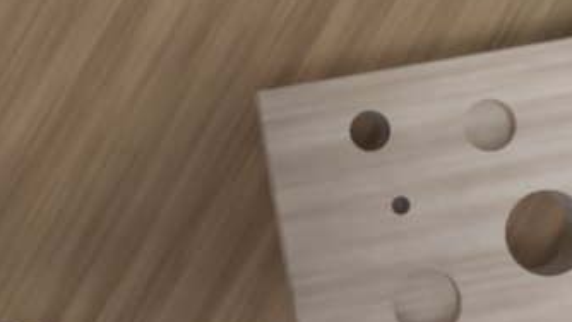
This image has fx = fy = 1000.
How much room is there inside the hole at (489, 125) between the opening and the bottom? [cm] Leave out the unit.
0.5
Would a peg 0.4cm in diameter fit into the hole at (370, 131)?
Yes
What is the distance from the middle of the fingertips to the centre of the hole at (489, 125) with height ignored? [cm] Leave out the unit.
8.7
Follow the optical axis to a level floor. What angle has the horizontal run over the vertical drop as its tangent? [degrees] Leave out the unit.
5
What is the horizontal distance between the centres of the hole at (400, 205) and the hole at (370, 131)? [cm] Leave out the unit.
1.8
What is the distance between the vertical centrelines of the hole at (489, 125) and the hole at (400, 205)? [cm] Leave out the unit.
2.6
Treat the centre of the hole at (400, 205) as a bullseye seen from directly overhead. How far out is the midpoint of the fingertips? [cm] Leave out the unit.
6.1
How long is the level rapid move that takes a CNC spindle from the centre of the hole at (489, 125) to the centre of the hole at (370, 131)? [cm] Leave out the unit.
2.6
